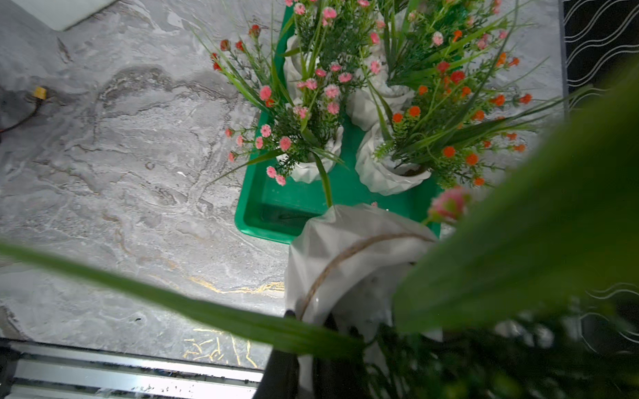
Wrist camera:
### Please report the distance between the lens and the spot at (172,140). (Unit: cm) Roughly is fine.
roughly 35 cm

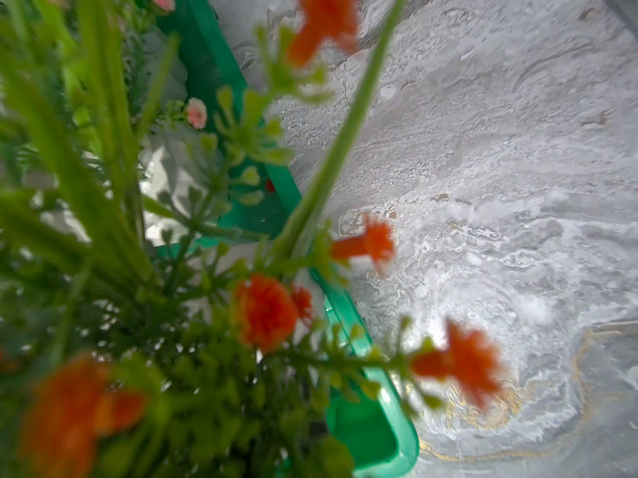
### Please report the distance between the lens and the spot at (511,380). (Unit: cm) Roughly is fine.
roughly 21 cm

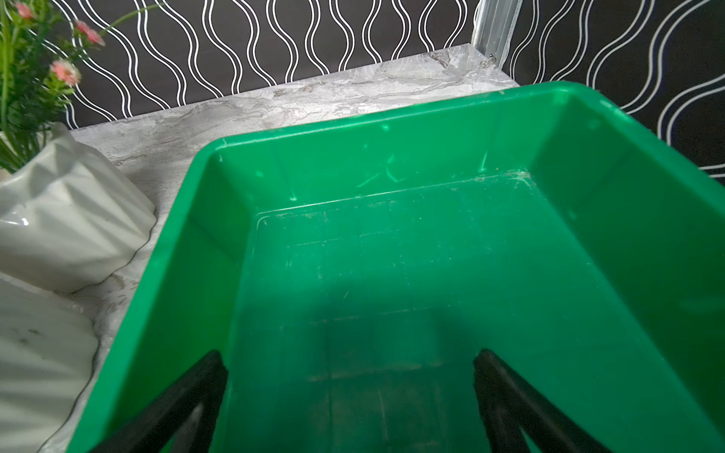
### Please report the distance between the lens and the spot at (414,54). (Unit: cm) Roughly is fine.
roughly 38 cm

